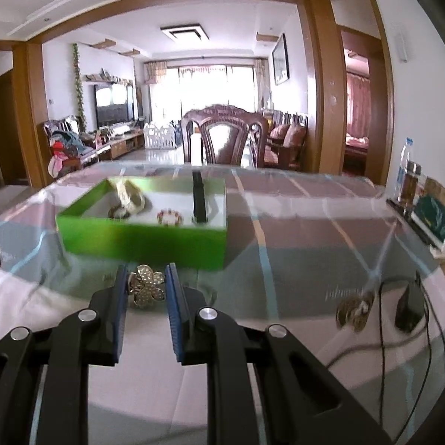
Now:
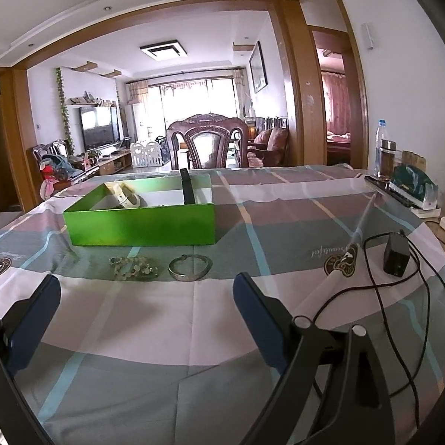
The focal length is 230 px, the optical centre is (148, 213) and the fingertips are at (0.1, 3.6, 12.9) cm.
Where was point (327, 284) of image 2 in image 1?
[336, 342]
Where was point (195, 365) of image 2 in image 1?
[178, 422]
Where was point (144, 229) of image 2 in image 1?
[144, 244]
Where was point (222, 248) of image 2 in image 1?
[230, 277]
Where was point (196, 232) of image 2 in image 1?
[203, 254]
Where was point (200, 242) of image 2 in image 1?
[206, 266]
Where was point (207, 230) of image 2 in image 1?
[215, 251]
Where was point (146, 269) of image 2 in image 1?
[141, 295]
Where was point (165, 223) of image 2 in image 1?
[168, 243]
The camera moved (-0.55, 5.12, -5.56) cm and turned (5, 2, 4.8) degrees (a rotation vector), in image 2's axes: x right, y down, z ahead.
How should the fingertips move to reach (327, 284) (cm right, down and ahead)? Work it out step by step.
Same point in image 1: (336, 342)
Lens distortion: too large to triangulate
Depth by eye ≈ 21.5 cm
Right of the camera ≈ 22.5 cm
Down from the camera ≈ 9.0 cm
From the fingertips = (right, down, depth) − fingertips = (22.5, 9.0, 21.5) − (0.1, 3.6, 12.9) = (22.4, 5.4, 8.6) cm
Between the fingers? no
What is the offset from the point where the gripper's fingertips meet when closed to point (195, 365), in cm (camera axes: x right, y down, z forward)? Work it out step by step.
Same point in image 1: (178, 422)
Lens distortion: too large to triangulate
Depth by eye ≈ 17.7 cm
Right of the camera ≈ 4.3 cm
Down from the camera ≈ 14.3 cm
From the fingertips = (right, down, depth) − fingertips = (4.3, 14.3, 17.7) − (0.1, 3.6, 12.9) = (4.2, 10.7, 4.8) cm
Between the fingers? no
